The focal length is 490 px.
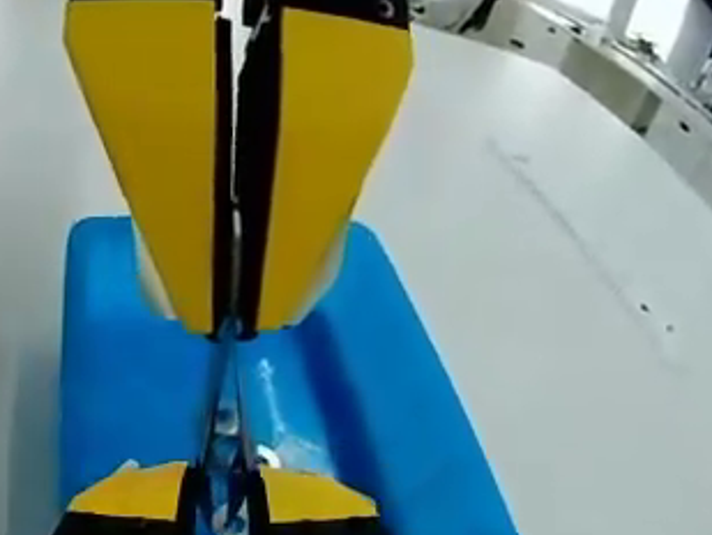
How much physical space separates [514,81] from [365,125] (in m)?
0.81

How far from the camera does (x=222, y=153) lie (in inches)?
2.45

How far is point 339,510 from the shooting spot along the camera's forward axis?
0.09 metres

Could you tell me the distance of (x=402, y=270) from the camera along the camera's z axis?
0.929 ft

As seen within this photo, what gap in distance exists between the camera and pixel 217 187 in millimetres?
62

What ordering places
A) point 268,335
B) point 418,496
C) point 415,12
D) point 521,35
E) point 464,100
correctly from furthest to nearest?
point 521,35
point 415,12
point 464,100
point 268,335
point 418,496

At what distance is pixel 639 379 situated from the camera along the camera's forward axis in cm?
29.3

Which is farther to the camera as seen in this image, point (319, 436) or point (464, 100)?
point (464, 100)

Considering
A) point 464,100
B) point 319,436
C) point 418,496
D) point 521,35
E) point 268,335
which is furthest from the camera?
point 521,35

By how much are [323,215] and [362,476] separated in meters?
0.14

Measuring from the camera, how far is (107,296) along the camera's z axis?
170mm

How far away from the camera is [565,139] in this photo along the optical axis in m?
0.61

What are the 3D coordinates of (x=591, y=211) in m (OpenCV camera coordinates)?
(0.246, -0.053, 0.460)

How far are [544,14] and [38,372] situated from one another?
3.66 metres

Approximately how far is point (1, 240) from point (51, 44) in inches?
11.55

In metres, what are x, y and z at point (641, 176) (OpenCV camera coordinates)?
(0.451, -0.128, 0.652)

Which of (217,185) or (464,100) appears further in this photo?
(464,100)

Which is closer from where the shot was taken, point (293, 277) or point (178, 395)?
point (293, 277)

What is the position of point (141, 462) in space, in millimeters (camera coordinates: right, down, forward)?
(-70, 69, 148)

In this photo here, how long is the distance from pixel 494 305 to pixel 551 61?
3.21 metres

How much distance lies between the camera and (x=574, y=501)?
20.6cm

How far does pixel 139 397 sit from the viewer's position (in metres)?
0.17

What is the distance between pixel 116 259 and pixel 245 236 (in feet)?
0.39
